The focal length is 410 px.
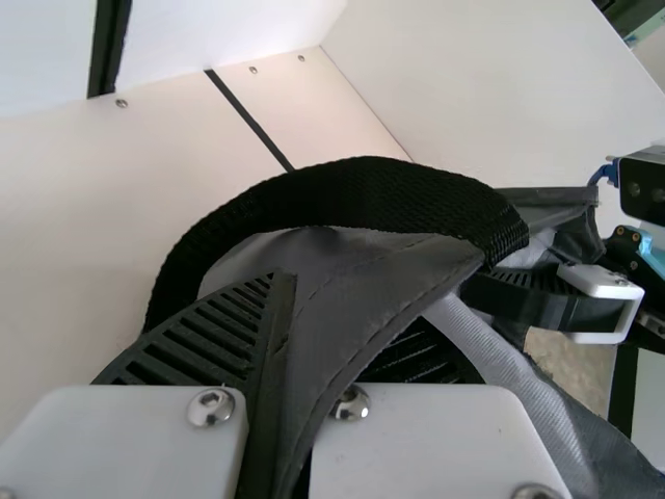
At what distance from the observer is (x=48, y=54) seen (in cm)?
43.1

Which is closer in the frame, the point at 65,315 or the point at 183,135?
the point at 65,315

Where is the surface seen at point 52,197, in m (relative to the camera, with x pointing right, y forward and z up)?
(-0.313, 0.448, 0.051)

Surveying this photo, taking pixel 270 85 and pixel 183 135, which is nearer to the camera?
pixel 183 135

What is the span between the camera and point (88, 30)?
1.446 feet

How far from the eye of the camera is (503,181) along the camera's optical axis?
769 millimetres

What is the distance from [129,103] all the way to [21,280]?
27.8 cm

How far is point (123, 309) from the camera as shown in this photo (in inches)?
17.25

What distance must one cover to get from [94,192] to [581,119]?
71.8 centimetres

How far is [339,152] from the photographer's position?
2.451 feet

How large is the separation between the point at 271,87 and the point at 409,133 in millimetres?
297

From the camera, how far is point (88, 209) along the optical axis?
0.464 m

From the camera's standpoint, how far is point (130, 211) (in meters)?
0.490

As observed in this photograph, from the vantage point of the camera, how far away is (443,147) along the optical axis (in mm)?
807

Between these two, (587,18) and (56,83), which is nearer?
(56,83)

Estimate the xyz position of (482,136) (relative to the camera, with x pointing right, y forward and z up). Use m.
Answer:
(0.279, 0.752, 0.198)

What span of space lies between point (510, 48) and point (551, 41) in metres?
0.060
